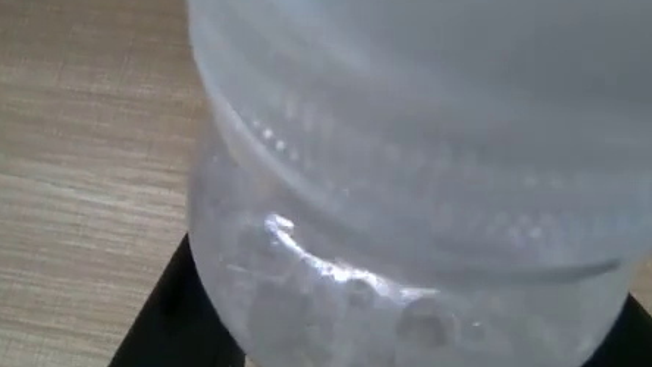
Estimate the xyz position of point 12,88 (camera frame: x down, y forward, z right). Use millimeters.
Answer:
(-48, 242, -159)

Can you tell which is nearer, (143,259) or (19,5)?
(143,259)

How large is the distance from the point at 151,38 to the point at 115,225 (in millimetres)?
103

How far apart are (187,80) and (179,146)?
37 millimetres

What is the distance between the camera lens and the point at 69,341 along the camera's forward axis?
0.639ft

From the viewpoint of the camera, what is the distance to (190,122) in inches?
9.23

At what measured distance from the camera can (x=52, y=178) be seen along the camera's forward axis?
223 millimetres

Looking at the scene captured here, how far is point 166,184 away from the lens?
22.2 cm

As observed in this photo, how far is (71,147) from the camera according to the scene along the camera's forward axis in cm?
22.9

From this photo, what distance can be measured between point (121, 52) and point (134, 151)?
0.197 feet

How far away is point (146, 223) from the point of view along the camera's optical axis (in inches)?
8.44

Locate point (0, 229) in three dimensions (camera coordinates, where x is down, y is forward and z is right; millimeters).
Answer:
(21, 213, -146)

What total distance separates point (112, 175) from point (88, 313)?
2.50 inches

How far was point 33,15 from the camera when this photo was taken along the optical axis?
260mm

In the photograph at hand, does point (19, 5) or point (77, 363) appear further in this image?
point (19, 5)

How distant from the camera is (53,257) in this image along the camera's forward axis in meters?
0.208
